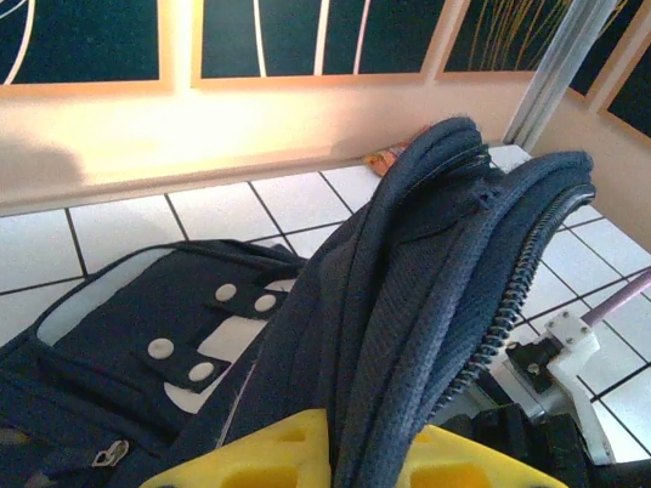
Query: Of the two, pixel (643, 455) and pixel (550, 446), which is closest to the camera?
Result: Pixel (550, 446)
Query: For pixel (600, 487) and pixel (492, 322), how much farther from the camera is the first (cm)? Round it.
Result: 12 cm
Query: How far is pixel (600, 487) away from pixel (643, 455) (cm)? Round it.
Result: 31 cm
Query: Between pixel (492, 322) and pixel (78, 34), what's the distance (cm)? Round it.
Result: 48 cm
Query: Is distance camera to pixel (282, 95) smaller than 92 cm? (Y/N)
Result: Y
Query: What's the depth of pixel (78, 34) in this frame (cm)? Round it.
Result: 44 cm
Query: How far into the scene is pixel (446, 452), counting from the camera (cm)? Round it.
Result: 7 cm
